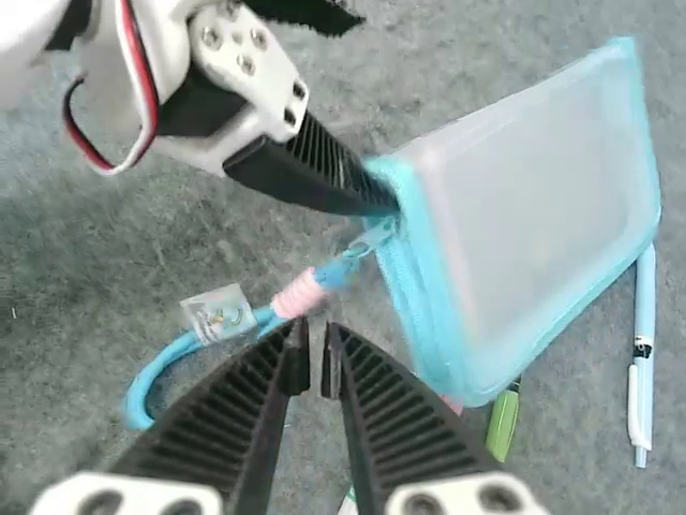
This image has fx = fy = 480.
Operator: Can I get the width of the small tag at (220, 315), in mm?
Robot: 30 mm
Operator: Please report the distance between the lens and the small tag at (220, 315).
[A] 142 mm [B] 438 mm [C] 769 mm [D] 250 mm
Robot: [D]
